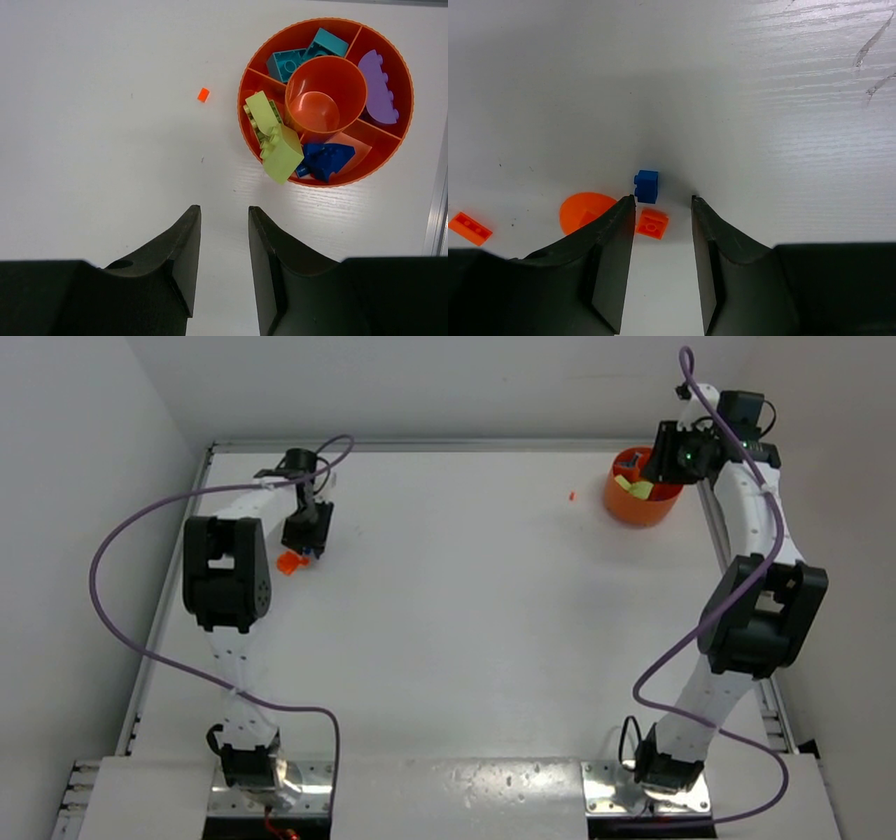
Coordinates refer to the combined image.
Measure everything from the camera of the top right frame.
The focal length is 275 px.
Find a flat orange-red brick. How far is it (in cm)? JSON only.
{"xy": [469, 228], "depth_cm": 17.5}
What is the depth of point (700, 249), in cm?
10.0
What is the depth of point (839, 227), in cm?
14.7
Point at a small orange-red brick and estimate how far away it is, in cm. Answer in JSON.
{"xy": [653, 224], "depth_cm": 15.7}
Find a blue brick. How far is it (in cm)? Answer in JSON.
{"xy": [647, 186], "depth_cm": 13.9}
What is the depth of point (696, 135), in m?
0.128
